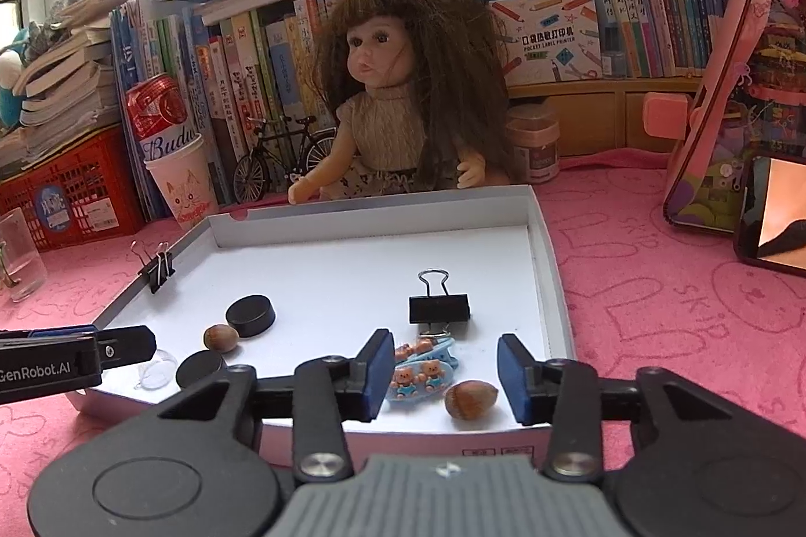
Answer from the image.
Q1. How far are the nut at x=469, y=399 and the box at x=369, y=220 from each other?
a: 210 mm
b: 423 mm
A1. a: 210 mm

Q2. The nut at x=469, y=399 — depth?
a: 337 mm
b: 95 mm
c: 179 mm
A2. c: 179 mm

Q3. Which would the camera see as farther away: the bear clips at x=424, y=370 or the box at x=369, y=220?
a: the box
b: the bear clips
A3. a: the box

Q4. What's the depth to the black clip at x=439, y=308?
a: 149 mm
b: 239 mm
A4. b: 239 mm

Q5. From this photo, how wide is the nut at x=469, y=399? Answer in mm.
A5. 23 mm

